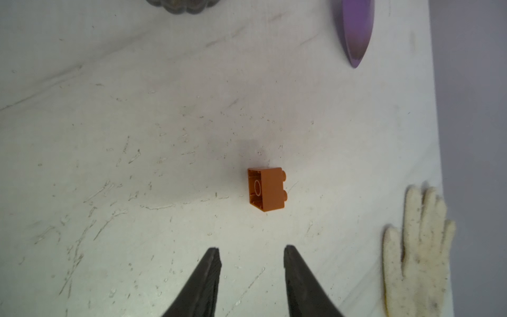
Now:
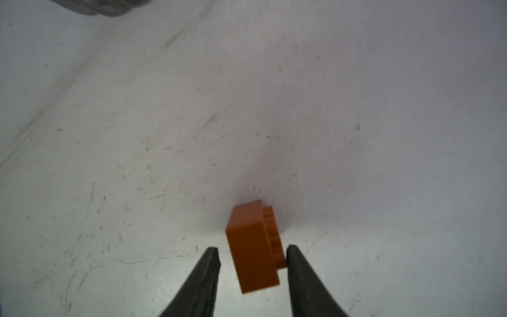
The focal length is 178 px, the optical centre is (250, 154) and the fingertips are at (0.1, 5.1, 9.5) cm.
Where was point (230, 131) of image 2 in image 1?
[245, 112]
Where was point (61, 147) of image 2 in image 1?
[97, 100]
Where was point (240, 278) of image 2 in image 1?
[263, 203]
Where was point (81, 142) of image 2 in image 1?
[121, 99]
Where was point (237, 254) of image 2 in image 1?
[263, 190]
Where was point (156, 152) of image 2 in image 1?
[191, 118]
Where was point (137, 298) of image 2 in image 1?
[160, 240]
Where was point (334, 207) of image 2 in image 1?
[301, 167]
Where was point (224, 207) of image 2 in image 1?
[238, 164]
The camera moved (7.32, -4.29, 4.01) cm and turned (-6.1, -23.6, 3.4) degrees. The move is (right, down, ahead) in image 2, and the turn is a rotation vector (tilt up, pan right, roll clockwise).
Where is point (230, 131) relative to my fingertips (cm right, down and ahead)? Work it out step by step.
Match in image 1: (245, 112)
Lens distortion: small
Corrected for the turn = (245, 112) rotated by (6.1, 23.6, -3.4) degrees = (320, 85)
Shift in x = 320 − 230 = 90 px
Pixels from centre = 320 − 250 = 70 px
Depth = (focal length × move right − pixels from centre × move ahead) / shift = (178 × 7.32 − 70 × 4.01) / 90 = (1302.96 − 280.7) / 90 = 1022.26 / 90 = 11.4 cm
Right of the camera = (x − centre x) × depth / focal length = (230 − 250) × 11.4 / 178 = -1.3 cm
Down from the camera = (y − centre y) × depth / focal length = (131 − 154) × 11.4 / 178 = -1.5 cm
From the fingertips = (right, down, depth) − fingertips = (-1.3, -1.5, 11.4) − (0.1, 5.1, 9.5) = (-1.4, -6.6, 1.9) cm
Between the fingers? no
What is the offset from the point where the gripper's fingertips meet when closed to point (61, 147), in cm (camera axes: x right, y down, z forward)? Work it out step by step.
Match in image 1: (97, 100)
Lens distortion: small
Corrected for the turn = (97, 100) rotated by (6.1, 23.6, -3.4) degrees = (190, 98)
Shift in x = 190 − 61 = 129 px
Pixels from centre = 190 − 250 = -60 px
Depth = (focal length × move right − pixels from centre × move ahead) / shift = (178 × 7.32 − (-60) × 4.01) / 129 = (1302.96 − (-240.6)) / 129 = 1543.56 / 129 = 12.0 cm
Right of the camera = (x − centre x) × depth / focal length = (61 − 250) × 12.0 / 178 = -12.7 cm
Down from the camera = (y − centre y) × depth / focal length = (147 − 154) × 12.0 / 178 = -0.5 cm
From the fingertips = (right, down, depth) − fingertips = (-12.7, -0.5, 12.0) − (0.1, 5.1, 9.5) = (-12.8, -5.6, 2.5) cm
Between the fingers? no
